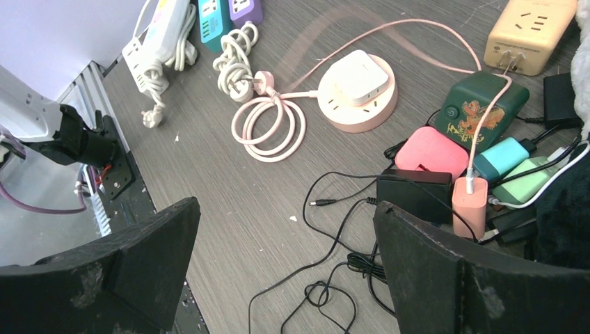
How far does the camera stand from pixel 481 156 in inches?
11.49

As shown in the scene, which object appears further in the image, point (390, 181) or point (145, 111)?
point (145, 111)

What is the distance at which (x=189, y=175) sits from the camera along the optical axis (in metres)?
0.505

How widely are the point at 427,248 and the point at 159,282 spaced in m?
0.091

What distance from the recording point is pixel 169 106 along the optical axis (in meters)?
0.577

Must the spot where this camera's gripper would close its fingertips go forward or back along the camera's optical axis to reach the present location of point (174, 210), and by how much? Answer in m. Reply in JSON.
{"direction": "back", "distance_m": 0.025}

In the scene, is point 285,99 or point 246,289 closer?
point 246,289

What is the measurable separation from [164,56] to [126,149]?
0.658ft

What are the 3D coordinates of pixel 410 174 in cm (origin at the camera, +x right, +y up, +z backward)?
(12.5, -0.4, -31.4)

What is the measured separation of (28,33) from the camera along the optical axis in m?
0.654

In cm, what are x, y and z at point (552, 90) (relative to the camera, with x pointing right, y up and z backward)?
(25.6, 7.8, -29.2)

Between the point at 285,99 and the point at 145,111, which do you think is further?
the point at 145,111

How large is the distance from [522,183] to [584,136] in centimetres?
5.5

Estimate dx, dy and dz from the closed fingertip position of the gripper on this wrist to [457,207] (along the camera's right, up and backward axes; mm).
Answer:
(153, -15, -122)

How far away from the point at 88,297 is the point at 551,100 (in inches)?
15.20

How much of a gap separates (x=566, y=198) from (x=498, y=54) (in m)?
0.180

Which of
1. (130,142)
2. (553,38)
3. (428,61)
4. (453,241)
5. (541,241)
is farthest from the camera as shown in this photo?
(130,142)

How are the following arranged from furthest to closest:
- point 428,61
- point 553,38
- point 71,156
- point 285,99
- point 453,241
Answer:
point 71,156
point 285,99
point 428,61
point 553,38
point 453,241

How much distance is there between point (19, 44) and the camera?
659 mm

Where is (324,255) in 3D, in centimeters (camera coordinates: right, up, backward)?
(4.1, -10.4, -37.2)

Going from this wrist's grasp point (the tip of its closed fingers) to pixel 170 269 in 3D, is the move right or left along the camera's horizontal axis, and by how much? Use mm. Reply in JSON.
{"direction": "left", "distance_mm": 43}

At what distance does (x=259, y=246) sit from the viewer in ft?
1.355

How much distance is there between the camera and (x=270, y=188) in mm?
431

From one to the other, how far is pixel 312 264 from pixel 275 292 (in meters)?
0.065

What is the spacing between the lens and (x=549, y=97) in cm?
29.2

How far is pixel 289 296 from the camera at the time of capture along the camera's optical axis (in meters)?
0.376

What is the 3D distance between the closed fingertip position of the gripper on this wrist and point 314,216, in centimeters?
24.7
